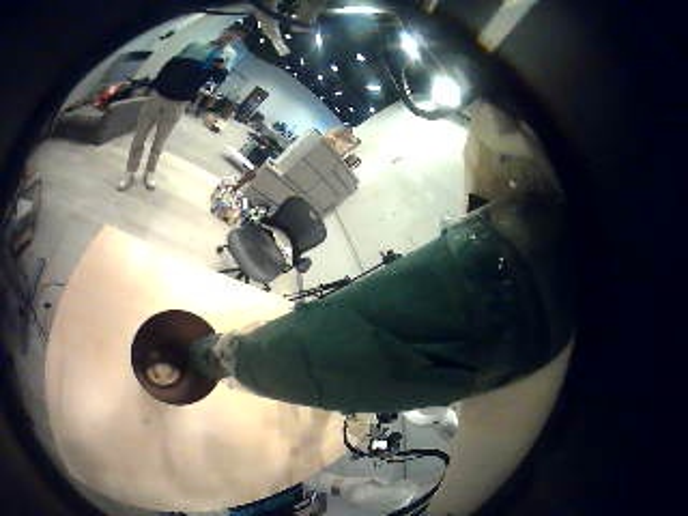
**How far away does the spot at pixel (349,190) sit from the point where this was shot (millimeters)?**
About 1953 mm.

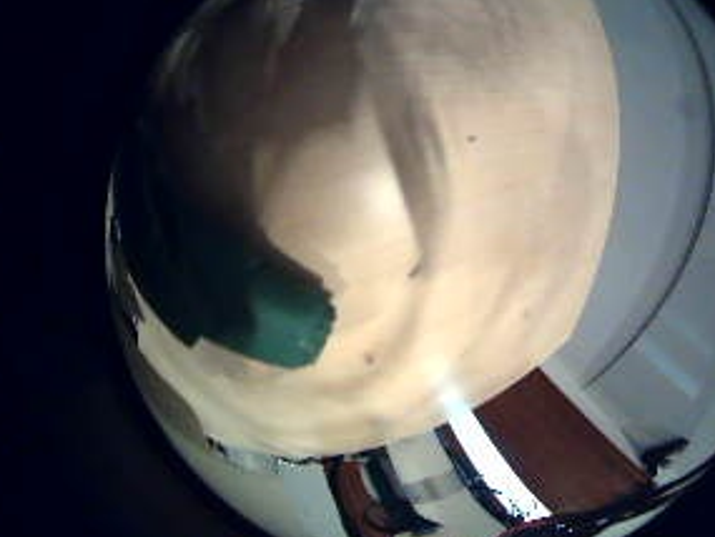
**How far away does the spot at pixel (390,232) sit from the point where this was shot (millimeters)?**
About 69 mm.

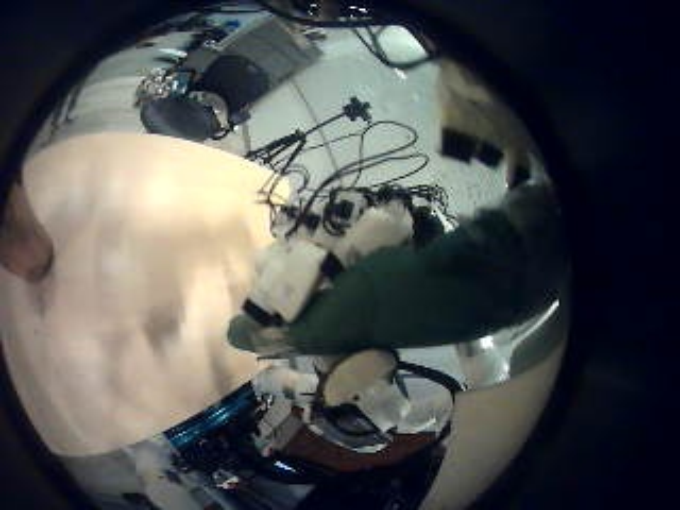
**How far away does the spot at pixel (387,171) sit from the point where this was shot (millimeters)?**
About 789 mm.

